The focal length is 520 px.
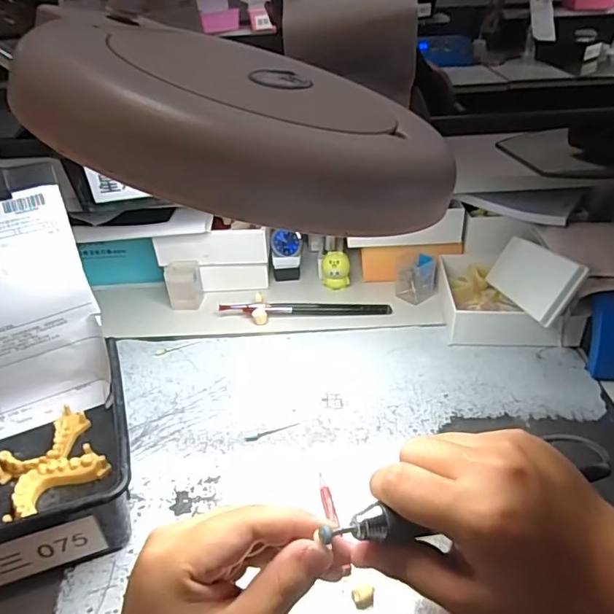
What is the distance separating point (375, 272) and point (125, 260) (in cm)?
32.1

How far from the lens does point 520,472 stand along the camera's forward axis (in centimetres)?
24.0

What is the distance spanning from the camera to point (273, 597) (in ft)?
0.77

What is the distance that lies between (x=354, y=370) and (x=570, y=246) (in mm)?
251

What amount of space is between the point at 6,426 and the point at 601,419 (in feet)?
1.69

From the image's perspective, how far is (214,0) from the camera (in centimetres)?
204.2

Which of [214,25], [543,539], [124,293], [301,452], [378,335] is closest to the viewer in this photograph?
[543,539]

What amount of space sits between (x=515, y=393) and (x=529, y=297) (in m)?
0.09

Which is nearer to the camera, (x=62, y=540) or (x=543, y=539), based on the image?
(x=543, y=539)

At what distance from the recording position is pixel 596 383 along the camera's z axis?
47.2cm

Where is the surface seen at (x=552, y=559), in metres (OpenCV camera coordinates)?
(0.109, 0.112, 0.229)

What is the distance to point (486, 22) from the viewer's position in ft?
6.52

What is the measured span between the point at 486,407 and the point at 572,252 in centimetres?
18.4

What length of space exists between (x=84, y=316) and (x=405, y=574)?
32.7 cm

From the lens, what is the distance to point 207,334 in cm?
57.4

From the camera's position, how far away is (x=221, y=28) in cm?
192.9

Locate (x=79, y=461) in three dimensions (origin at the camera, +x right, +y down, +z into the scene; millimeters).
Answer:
(-178, 121, 404)

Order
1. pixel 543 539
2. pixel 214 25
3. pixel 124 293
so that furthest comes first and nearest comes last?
1. pixel 214 25
2. pixel 124 293
3. pixel 543 539

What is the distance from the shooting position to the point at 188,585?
22.6 cm

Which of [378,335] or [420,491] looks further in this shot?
[378,335]

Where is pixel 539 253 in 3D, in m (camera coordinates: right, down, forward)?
(0.224, -0.052, 0.497)

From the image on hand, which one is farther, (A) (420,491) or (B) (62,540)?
(B) (62,540)

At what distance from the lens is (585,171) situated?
0.55m
